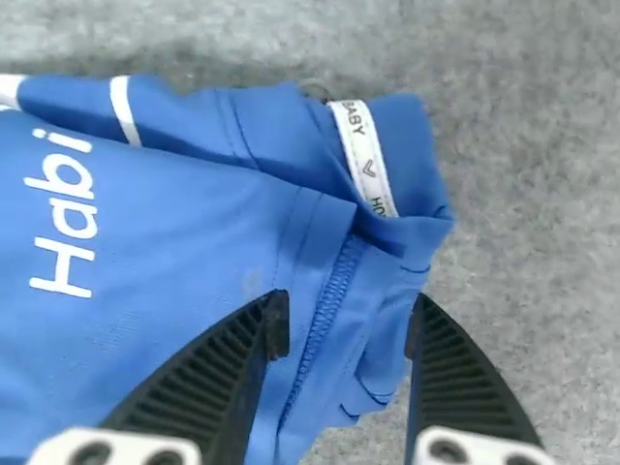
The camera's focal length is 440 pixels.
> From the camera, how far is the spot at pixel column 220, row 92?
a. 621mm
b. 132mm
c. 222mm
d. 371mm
b. 132mm
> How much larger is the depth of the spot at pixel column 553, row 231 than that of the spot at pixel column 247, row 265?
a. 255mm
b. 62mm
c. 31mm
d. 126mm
c. 31mm
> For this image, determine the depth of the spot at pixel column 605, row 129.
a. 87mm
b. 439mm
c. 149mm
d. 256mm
c. 149mm
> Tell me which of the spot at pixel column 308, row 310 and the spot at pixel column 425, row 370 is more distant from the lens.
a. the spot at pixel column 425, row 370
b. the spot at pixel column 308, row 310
b. the spot at pixel column 308, row 310
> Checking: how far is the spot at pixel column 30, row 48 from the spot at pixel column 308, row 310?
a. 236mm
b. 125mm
b. 125mm
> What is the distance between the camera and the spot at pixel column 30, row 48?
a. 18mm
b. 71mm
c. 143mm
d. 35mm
c. 143mm
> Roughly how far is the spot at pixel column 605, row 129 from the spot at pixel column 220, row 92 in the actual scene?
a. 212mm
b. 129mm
b. 129mm
